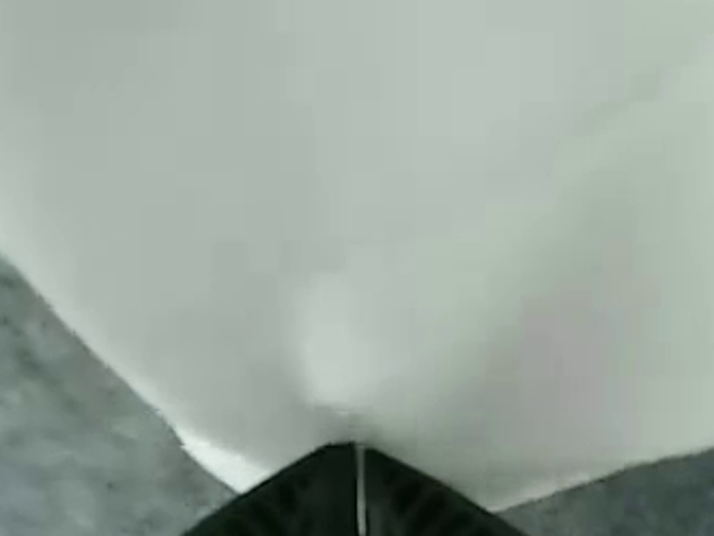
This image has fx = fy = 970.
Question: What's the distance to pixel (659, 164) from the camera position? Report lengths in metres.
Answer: 0.113

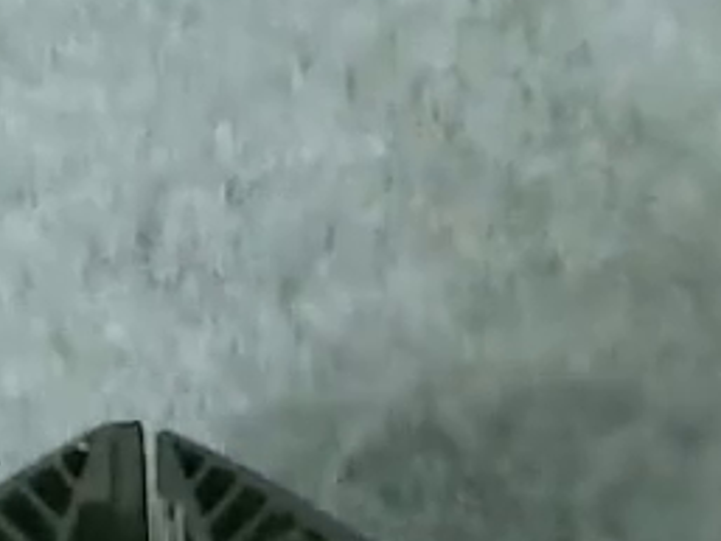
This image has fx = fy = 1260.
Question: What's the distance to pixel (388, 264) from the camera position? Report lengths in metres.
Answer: 0.209

